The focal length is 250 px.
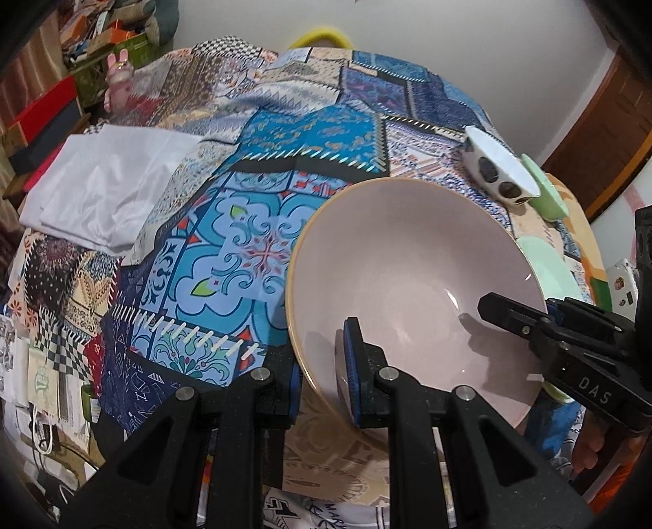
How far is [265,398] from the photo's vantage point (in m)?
0.069

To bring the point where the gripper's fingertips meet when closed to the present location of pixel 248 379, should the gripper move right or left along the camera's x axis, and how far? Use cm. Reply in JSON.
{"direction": "left", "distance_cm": 2.5}

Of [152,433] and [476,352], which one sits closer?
[152,433]

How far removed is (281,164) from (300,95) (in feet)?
1.009

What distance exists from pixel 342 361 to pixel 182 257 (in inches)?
5.48

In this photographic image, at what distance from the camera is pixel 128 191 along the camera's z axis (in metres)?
0.335

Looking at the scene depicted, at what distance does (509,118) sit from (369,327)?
2.201 meters

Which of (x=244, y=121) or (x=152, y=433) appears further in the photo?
(x=244, y=121)

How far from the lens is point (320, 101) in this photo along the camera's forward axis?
445 millimetres

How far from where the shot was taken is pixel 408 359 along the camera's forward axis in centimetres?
13.9

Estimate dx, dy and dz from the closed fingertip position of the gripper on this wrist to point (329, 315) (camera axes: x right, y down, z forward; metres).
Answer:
(0.002, -0.008, 0.000)

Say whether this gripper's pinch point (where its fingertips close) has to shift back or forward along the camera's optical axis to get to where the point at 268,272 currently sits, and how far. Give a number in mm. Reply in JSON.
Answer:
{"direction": "forward", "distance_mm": 43}

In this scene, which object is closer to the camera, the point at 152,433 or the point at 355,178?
the point at 152,433

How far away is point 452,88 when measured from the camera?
1.971ft

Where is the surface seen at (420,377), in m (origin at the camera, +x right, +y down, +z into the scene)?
(0.057, 0.069, 0.132)

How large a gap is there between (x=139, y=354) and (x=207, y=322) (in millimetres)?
63

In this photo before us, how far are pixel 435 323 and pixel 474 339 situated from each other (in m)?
0.032

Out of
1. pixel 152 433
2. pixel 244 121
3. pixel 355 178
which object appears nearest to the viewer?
pixel 152 433

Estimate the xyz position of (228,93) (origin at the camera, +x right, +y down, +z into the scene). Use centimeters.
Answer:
(-28.9, -49.9, 57.2)

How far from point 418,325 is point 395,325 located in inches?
0.66

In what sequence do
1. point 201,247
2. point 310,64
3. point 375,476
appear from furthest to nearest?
point 310,64 → point 201,247 → point 375,476

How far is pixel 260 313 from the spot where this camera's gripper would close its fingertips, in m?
0.051

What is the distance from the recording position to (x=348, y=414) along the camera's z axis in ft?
0.265

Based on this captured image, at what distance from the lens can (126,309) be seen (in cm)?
15.9

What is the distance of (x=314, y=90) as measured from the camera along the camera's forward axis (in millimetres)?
435

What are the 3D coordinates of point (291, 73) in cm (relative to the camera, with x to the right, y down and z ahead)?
(-8.8, -47.3, 48.6)

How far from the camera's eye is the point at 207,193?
0.216 m
